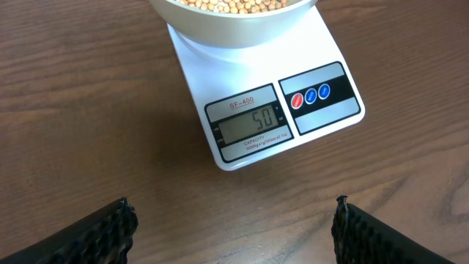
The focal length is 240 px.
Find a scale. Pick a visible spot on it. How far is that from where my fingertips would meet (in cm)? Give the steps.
Where the fingertips would meet: at (234, 216), depth ≈ 9.5 cm
Scale: at (275, 95), depth ≈ 22.1 cm
Forward = object depth - fingertip depth = 22.1 - 9.5 = 12.6 cm
Right of the fingertips ≈ 3.7 cm
Down from the fingertips ≈ -6.8 cm
Total distance = sqrt(forward^2 + right^2 + down^2) = sqrt(12.6^2 + 3.7^2 + (-6.8)^2) = 14.8 cm
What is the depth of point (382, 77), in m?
0.26
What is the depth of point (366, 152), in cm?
23.2
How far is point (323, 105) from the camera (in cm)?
22.4
